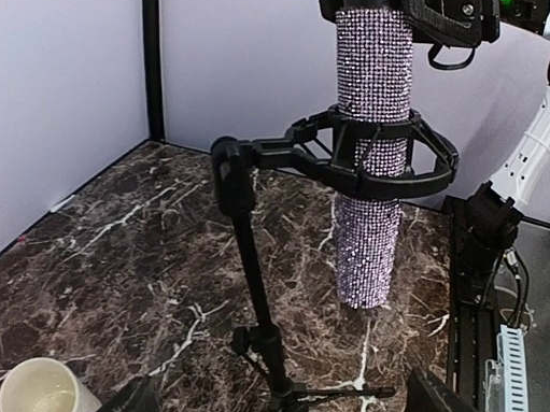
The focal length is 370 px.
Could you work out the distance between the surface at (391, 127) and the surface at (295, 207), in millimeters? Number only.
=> 498
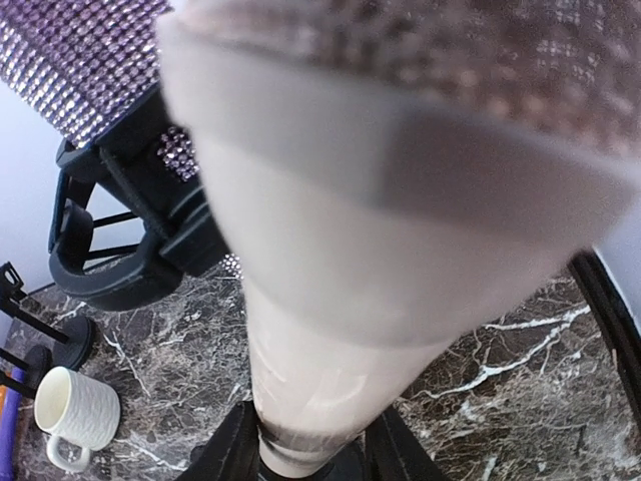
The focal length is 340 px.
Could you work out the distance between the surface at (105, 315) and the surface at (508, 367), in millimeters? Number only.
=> 580
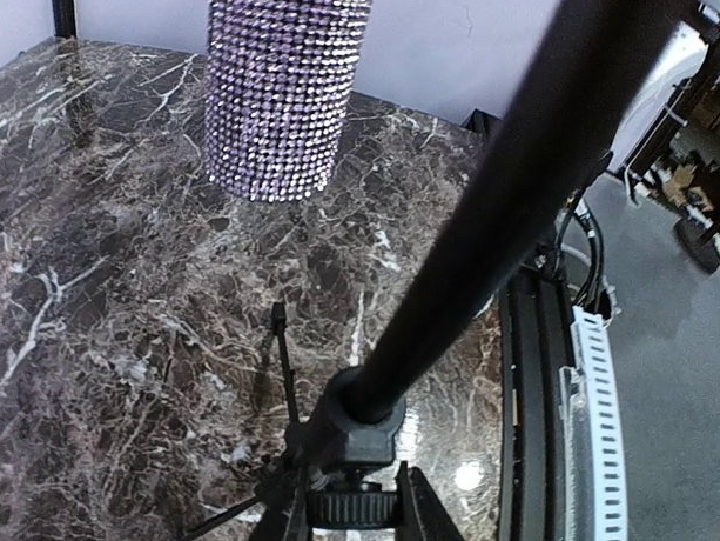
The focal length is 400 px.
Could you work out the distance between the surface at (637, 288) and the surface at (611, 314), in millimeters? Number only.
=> 87
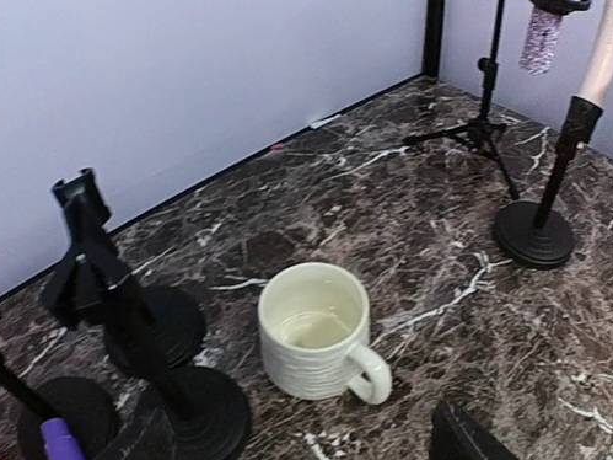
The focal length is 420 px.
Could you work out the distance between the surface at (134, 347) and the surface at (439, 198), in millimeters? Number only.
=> 441
